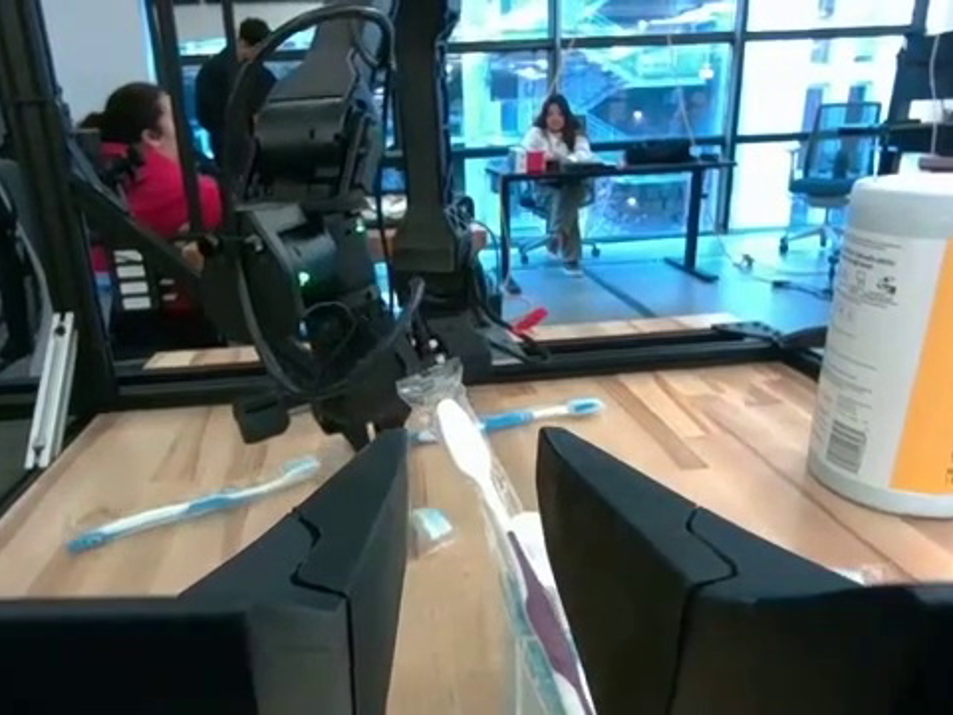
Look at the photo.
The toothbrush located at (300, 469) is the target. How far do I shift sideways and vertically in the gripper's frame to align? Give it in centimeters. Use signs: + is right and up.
-11.0, -21.4
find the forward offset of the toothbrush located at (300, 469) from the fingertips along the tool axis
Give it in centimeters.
35.4
